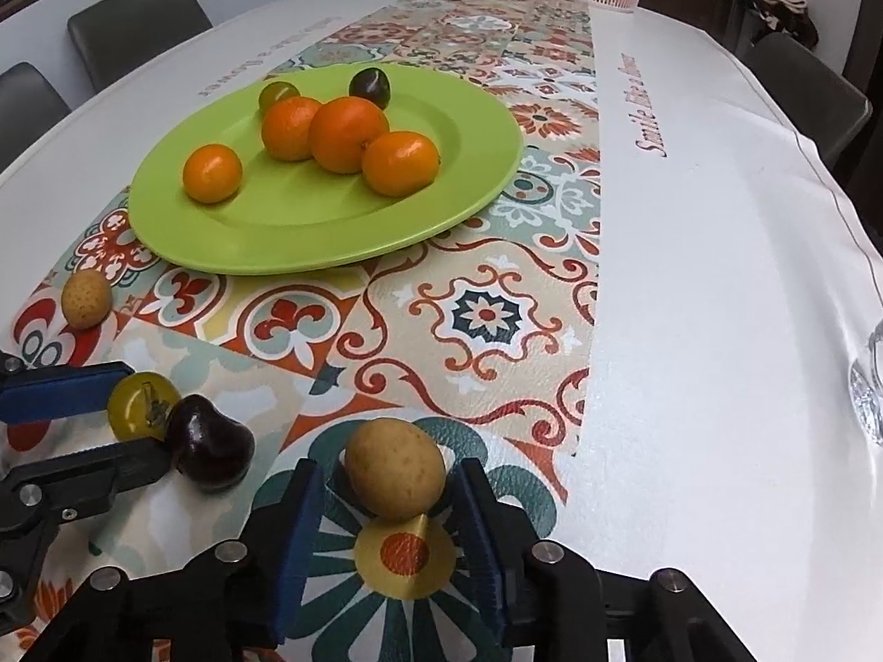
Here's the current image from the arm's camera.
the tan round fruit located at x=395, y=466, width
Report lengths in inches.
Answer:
I'd say 1.0 inches.
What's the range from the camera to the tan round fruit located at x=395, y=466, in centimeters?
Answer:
Roughly 10.7 centimeters.
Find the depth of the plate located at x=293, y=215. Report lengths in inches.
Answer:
That's 7.6 inches.
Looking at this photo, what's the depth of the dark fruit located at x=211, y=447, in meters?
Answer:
Maybe 0.118 meters.
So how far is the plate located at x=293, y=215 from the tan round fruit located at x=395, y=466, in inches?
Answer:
Looks like 5.3 inches.
